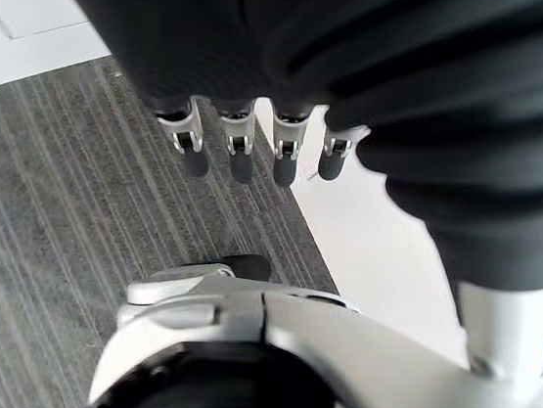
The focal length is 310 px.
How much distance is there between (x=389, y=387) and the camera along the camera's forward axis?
0.07m

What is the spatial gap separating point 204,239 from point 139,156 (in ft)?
0.72

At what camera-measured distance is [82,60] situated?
2.249 ft

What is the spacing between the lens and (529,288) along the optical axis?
0.211 ft

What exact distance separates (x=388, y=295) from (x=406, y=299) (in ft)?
0.14

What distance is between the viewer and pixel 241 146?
162 mm

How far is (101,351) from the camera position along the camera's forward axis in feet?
1.92

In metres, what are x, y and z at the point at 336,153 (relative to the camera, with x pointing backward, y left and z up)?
(-0.141, -0.030, 0.023)

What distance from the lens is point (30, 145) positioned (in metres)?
0.64

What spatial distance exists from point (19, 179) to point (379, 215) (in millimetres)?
666

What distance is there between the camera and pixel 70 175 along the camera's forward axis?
0.64 m

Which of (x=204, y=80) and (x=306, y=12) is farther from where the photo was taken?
(x=204, y=80)

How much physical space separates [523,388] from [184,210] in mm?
635

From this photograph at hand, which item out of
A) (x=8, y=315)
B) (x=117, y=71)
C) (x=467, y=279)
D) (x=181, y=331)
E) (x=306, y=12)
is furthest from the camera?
(x=117, y=71)

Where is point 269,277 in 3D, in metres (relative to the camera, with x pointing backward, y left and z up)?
(-0.656, 0.004, -0.161)

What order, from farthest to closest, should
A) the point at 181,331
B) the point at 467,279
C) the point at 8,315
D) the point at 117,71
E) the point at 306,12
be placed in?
the point at 117,71
the point at 8,315
the point at 181,331
the point at 467,279
the point at 306,12

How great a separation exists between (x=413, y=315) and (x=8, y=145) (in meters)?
0.79

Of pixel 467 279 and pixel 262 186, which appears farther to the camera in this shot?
pixel 262 186

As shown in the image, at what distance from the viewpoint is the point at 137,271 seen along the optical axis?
621mm

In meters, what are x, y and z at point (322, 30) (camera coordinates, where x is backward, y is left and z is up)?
(-0.052, -0.008, 0.028)

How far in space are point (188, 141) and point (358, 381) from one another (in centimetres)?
12.5

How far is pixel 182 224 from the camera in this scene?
2.140 ft

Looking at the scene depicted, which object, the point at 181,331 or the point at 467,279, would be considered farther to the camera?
the point at 181,331
